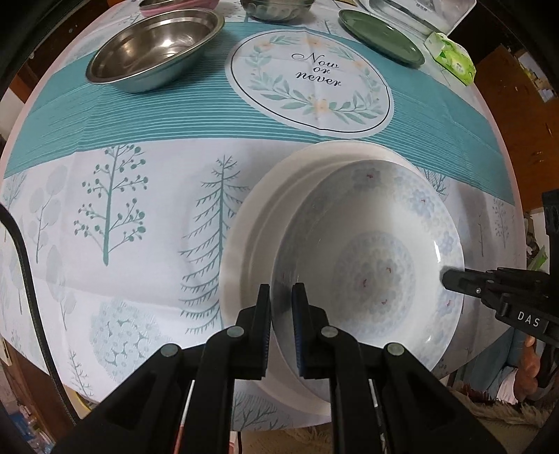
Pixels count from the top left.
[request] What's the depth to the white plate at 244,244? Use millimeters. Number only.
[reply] 134
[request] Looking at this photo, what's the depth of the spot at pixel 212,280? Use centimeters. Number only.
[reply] 14.5
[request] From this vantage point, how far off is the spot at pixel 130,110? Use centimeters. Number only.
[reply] 14.8
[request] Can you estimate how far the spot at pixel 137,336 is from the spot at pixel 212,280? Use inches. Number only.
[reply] 3.2
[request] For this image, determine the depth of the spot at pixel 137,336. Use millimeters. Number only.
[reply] 129
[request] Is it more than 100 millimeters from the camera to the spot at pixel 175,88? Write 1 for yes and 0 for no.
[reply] 1
